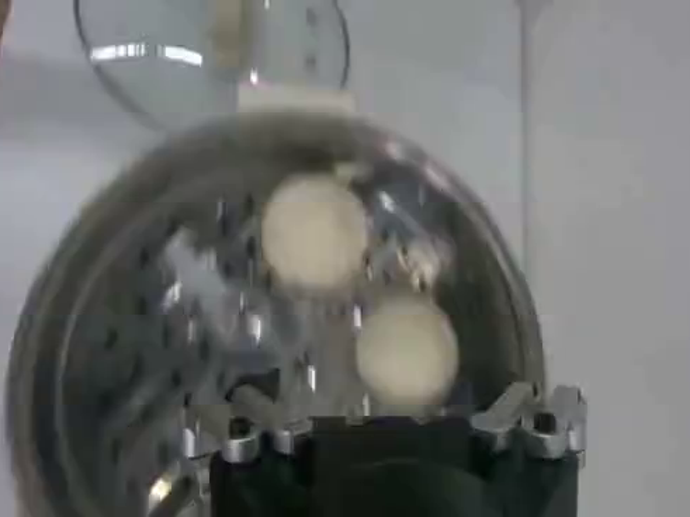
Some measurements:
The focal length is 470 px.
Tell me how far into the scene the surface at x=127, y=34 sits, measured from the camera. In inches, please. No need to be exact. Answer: Around 19 in
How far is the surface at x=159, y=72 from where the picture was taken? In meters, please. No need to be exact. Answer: Around 0.48 m
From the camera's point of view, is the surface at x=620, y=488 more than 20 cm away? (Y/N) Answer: Y
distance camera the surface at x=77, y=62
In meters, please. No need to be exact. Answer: Around 0.46 m
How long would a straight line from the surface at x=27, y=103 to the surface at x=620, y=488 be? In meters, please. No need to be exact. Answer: Around 0.67 m
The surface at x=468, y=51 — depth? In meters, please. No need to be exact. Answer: Around 0.61 m
